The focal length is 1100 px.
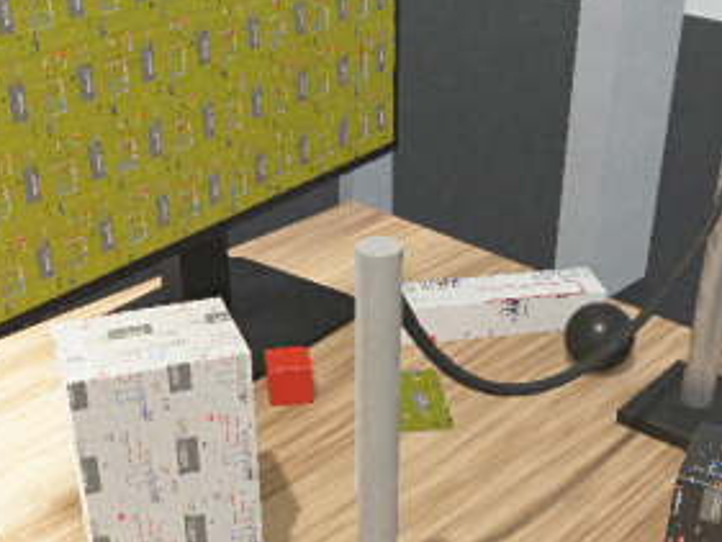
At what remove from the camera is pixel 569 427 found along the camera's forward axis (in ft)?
2.669

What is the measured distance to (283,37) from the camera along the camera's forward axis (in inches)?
36.05

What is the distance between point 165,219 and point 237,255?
0.742ft

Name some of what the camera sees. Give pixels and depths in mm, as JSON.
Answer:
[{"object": "monitor", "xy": [114, 37], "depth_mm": 775}, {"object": "box", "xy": [499, 304], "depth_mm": 923}]

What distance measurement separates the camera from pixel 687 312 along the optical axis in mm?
2672

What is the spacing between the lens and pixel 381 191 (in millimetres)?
2892

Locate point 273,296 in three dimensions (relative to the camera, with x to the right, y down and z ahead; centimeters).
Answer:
(-7.7, 2.3, 98.3)

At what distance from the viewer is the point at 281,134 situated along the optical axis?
0.945 metres

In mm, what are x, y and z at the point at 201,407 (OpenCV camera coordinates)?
(-84, 72, 581)

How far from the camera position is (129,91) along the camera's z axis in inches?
31.43

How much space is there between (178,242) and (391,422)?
1.424 ft

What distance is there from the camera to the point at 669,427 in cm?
78.7

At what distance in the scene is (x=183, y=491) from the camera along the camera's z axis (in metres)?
0.599
